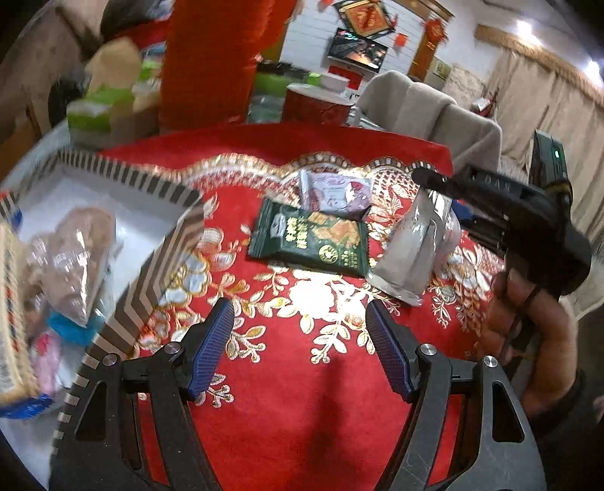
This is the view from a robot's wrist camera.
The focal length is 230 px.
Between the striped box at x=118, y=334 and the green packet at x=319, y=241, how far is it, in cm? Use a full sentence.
Measured point to point, the green packet at x=319, y=241 and the striped box at x=118, y=334 are 14.5 centimeters apart.

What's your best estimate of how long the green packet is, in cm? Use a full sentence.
The longest measurement of the green packet is around 9.2 centimeters.

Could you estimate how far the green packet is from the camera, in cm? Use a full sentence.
Relative to the camera, the green packet sits at a depth of 17.3 centimeters.

